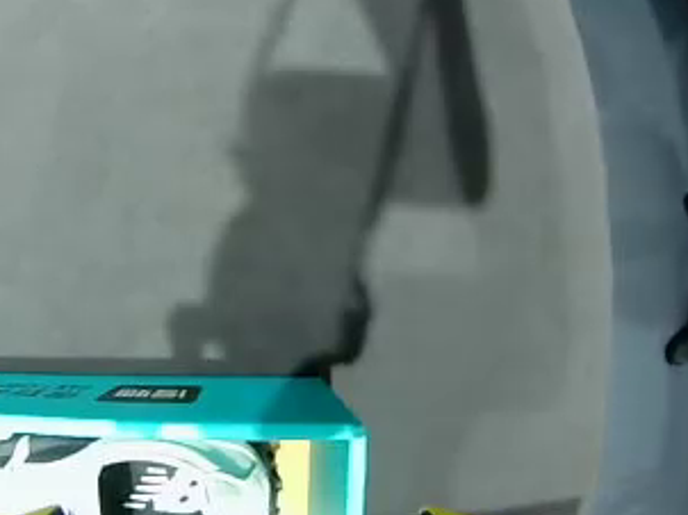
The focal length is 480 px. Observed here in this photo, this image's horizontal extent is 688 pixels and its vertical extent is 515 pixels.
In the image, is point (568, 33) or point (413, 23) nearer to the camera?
point (413, 23)

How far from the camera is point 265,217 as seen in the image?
34.4 centimetres

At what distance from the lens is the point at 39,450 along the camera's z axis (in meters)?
0.23

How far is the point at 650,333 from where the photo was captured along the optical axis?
130.1cm

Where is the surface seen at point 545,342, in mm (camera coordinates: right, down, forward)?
(173, 65, 381)

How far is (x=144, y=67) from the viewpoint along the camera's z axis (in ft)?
1.11

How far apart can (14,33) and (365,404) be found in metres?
0.43

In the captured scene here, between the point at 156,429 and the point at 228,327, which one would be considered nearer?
the point at 156,429

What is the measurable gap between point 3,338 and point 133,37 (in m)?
0.26

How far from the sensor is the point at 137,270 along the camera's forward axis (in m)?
0.32

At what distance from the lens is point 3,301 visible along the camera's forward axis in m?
0.30

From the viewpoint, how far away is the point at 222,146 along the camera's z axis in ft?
1.12

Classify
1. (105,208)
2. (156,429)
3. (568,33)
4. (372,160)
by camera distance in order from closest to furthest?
(156,429)
(105,208)
(372,160)
(568,33)

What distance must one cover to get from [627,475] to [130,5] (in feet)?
5.49

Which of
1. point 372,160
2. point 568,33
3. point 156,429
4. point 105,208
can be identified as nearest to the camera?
point 156,429

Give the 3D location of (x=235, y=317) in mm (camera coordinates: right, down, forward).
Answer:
(-76, 42, 334)

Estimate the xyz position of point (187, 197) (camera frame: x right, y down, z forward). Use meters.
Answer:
(-0.111, -0.046, 0.335)

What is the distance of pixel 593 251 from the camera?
399 mm

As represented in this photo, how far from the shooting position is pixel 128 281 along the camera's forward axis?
0.32 m

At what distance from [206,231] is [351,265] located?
108 mm

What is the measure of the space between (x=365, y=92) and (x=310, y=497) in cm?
31.0

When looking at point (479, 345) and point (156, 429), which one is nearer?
point (156, 429)

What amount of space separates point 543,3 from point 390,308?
35.5cm
